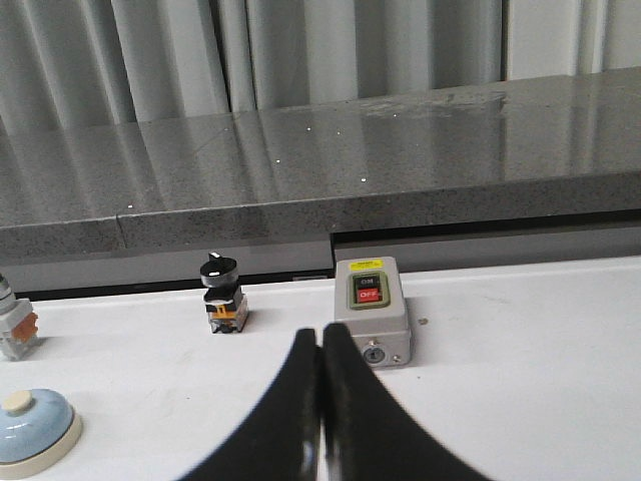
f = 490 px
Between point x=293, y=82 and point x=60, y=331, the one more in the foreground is point x=60, y=331.
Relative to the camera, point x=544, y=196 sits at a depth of 48.4 centimetres.
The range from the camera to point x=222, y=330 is 47.1 centimetres.
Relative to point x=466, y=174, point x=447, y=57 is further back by 56.6 centimetres.
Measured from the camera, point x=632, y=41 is 101.7 centimetres away.
